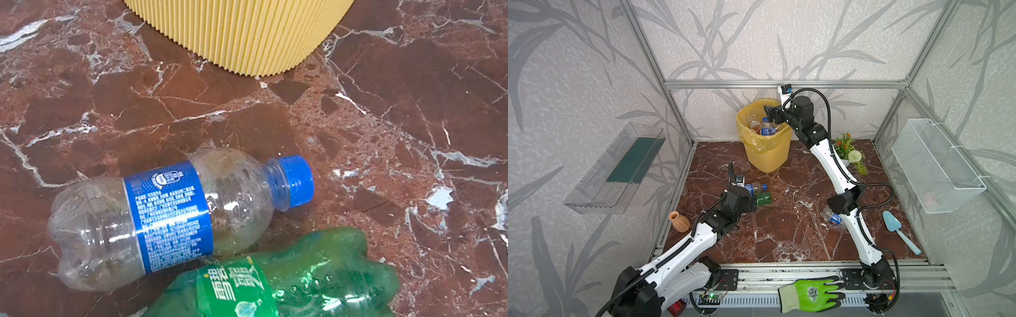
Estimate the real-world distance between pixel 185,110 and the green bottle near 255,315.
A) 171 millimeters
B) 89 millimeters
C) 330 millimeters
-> A) 171 millimeters
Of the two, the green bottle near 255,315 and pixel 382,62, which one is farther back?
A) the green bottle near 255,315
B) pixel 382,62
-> B) pixel 382,62
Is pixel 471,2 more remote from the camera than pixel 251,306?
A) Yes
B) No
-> A) Yes
